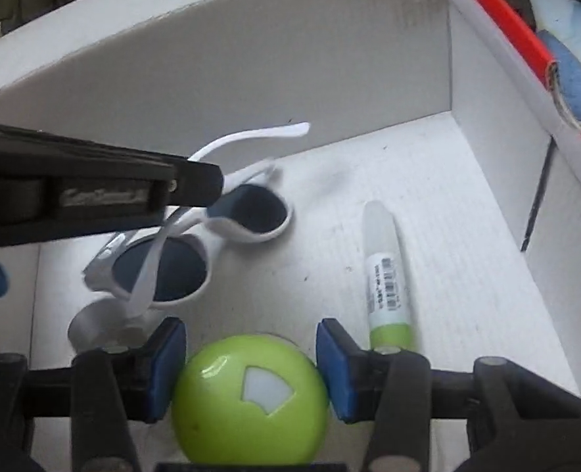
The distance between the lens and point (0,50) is 49 centimetres.
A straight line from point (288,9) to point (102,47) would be 9 centimetres long.
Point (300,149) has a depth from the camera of 28 centimetres.
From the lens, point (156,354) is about 11 centimetres away.
